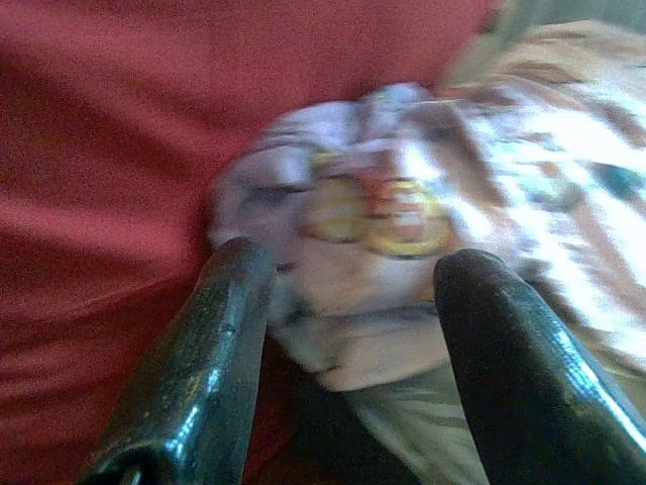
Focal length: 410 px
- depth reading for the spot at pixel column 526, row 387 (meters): 0.061
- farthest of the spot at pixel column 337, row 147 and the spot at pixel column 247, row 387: spot at pixel column 337, row 147
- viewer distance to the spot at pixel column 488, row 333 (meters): 0.073
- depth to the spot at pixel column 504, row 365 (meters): 0.067
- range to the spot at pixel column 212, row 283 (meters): 0.075
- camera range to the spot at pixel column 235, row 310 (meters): 0.068
